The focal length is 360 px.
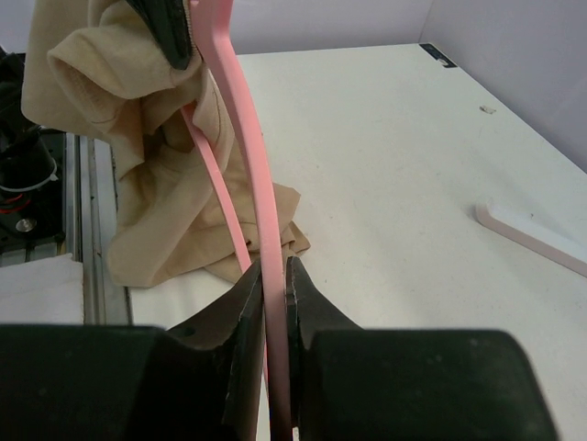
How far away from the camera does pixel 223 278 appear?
38.3 centimetres

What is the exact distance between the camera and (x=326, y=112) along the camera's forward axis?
60.8 centimetres

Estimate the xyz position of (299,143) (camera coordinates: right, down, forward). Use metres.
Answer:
(0.009, -0.125, 0.548)

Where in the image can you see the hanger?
(248, 129)

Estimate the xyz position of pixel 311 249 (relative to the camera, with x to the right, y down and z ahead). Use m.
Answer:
(0.021, 0.028, 0.424)

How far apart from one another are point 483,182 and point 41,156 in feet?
1.935

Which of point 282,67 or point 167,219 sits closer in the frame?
point 167,219

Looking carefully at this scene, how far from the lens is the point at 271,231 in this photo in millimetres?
115

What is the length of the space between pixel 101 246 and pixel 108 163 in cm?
14.3

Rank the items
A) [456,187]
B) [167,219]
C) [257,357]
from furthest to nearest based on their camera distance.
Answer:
[456,187] → [167,219] → [257,357]

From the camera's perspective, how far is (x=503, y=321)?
0.392m

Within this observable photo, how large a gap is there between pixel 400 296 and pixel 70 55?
1.175 feet

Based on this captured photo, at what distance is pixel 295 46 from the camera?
0.766 meters

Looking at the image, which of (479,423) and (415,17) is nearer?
(479,423)

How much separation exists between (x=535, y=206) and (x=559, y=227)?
0.043 metres

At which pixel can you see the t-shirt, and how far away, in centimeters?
(151, 193), 29.3 centimeters

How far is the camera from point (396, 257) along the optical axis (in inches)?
17.00

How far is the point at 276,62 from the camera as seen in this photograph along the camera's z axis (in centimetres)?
69.8

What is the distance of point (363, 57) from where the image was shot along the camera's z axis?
75.2cm
